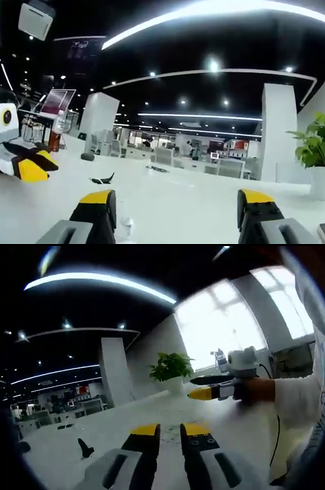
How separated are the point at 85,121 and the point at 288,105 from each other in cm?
589.7

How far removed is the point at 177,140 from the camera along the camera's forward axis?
17.217 feet

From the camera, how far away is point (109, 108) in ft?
16.662

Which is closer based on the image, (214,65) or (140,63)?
(214,65)

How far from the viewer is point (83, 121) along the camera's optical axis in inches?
180.81

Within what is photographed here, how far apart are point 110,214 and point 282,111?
2.902m

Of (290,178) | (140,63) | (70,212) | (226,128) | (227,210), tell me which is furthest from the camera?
(226,128)

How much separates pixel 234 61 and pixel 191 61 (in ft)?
3.173

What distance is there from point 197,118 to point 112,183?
189.11 inches

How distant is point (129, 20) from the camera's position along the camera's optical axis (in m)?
1.976

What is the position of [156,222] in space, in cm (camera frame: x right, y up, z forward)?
(-1.7, -18.8, 21.3)

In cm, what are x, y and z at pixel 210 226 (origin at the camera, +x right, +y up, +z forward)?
(9.2, -21.0, 21.0)

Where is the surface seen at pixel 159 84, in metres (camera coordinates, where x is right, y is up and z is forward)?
(-0.082, 1.130, 4.094)

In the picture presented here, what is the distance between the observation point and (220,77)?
3124 mm

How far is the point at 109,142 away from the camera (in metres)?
3.977

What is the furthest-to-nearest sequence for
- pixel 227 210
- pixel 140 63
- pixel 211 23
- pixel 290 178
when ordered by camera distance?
pixel 140 63 → pixel 211 23 → pixel 290 178 → pixel 227 210

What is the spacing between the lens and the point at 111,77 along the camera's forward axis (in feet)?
13.666

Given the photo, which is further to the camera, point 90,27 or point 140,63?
point 140,63

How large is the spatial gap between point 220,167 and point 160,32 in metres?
2.674

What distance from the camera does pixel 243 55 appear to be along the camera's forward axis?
2.201 meters

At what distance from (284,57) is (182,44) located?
2112mm

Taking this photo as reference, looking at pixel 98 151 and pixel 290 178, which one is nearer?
pixel 290 178

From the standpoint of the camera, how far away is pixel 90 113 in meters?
4.612
